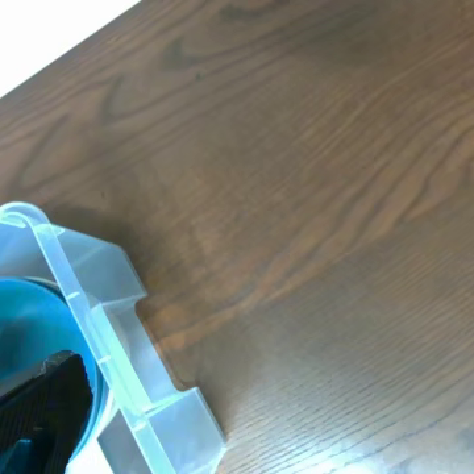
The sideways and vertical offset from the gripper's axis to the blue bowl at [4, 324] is 25.4 centimeters to the left and 16.0 centimeters down.
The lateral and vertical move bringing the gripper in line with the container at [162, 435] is 8.9 centimeters to the left and 18.6 centimeters down.
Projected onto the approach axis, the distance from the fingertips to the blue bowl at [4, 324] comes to 23.9 centimeters.
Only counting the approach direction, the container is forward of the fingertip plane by 14.6 centimeters.
